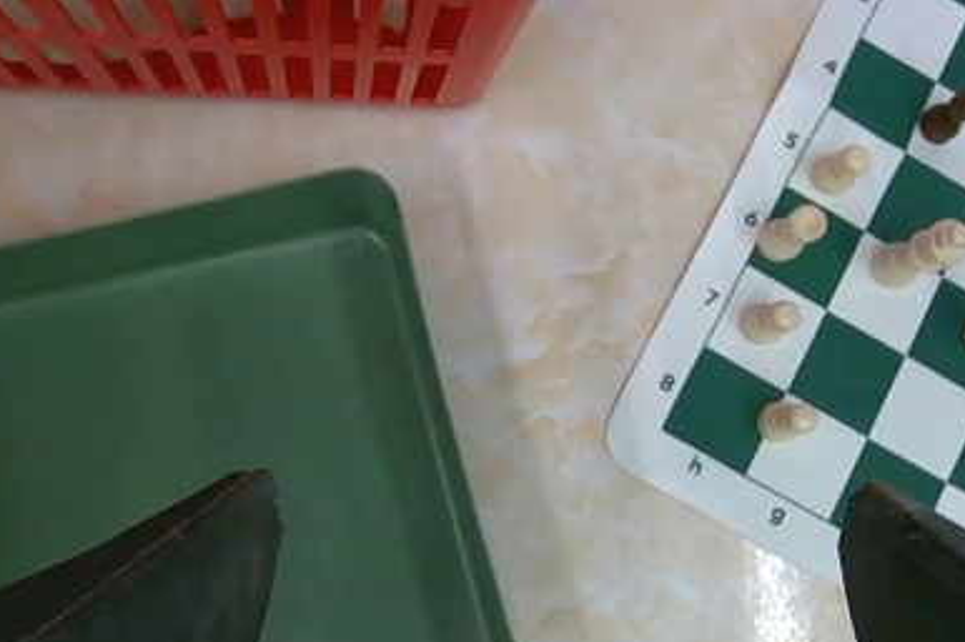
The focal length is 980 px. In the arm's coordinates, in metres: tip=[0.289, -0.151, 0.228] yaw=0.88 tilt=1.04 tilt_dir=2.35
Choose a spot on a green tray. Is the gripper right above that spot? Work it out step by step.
Green tray: pixel (1, 405)
Going straight down, the gripper lands at: (467, 527)
Error right in the picture ≈ -0.161 m
Error up in the picture ≈ 0.042 m
Picture right, in the arm's axes = (cos(yaw), sin(yaw)) = (cos(0.88), sin(0.88)) = (0.637, 0.771)
Picture up, in the arm's axes = (-sin(yaw), cos(yaw)) = (-0.771, 0.637)
Move = error right · picture right + error up · picture up = -0.161 · (0.637, 0.771) + 0.042 · (-0.771, 0.637) = (-0.135, -0.097) m
New position = tip + move = (0.289, -0.151) + (-0.135, -0.097) = (0.154, -0.248) m
Distance to move = √((-0.135)² + (-0.097)²) = 0.166 m
Lined up (within 0.02 m)? 0.166 ≥ 0.02, so no
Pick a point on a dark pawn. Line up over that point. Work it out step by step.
Dark pawn: pixel (943, 121)
Going straight down, the gripper lands at: (467, 527)
Error right in the picture ≈ 0.190 m
Error up in the picture ≈ 0.161 m
Picture right, in the arm's axes = (cos(yaw), sin(yaw)) = (cos(0.88), sin(0.88)) = (0.637, 0.771)
Picture up, in the arm's axes = (-sin(yaw), cos(yaw)) = (-0.771, 0.637)
Move = error right · picture right + error up · picture up = 0.190 · (0.637, 0.771) + 0.161 · (-0.771, 0.637) = (-0.003, 0.249) m
New position = tip + move = (0.289, -0.151) + (-0.003, 0.249) = (0.286, 0.098) m
Distance to move = √((-0.003)² + 0.249²) = 0.249 m
Lined up before moving (within 0.02 m)? 0.249 ≥ 0.02, so no
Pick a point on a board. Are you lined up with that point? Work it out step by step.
Board: pixel (916, 410)
Going straight down, the gripper lands at: (467, 527)
Error right in the picture ≈ 0.178 m
Error up in the picture ≈ 0.046 m
Picture right, in the arm's axes = (cos(yaw), sin(yaw)) = (cos(0.88), sin(0.88)) = (0.637, 0.771)
Picture up, in the arm's axes = (-sin(yaw), cos(yaw)) = (-0.771, 0.637)
Move = error right · picture right + error up · picture up = 0.178 · (0.637, 0.771) + 0.046 · (-0.771, 0.637) = (0.078, 0.167) m
New position = tip + move = (0.289, -0.151) + (0.078, 0.167) = (0.367, 0.016) m
Distance to move = √(0.078² + 0.167²) = 0.184 m
Lined up (within 0.02 m)? 0.184 ≥ 0.02, so no
